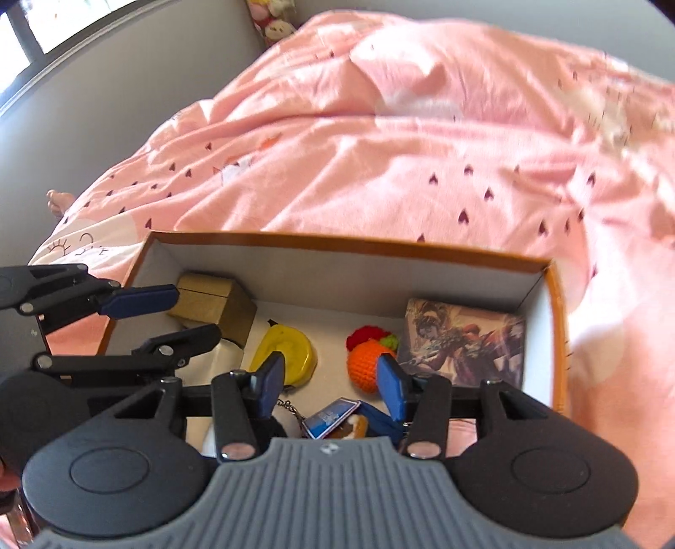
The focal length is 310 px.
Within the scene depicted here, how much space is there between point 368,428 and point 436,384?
113 mm

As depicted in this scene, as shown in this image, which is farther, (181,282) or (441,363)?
(181,282)

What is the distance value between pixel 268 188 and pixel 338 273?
0.173 meters

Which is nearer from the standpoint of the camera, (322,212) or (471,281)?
(471,281)

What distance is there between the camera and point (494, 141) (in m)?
0.327

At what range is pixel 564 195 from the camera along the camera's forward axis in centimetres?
27.3

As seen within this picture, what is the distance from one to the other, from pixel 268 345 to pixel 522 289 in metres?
0.204

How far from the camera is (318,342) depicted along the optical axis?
27.3 cm

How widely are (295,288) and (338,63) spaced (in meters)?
0.388

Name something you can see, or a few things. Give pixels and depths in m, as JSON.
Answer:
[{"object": "box", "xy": [350, 246], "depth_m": 0.191}]

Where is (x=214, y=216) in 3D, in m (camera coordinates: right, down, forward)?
(-0.134, -0.078, 0.342)

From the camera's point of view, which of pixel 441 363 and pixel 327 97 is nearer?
pixel 441 363

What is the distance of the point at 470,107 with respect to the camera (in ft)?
1.197

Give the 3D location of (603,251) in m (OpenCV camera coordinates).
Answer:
(0.237, -0.029, 0.200)

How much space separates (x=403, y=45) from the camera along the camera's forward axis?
38.8 cm

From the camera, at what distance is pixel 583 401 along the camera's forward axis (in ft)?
0.550

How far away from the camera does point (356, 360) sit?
23.2cm

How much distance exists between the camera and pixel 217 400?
0.077 meters
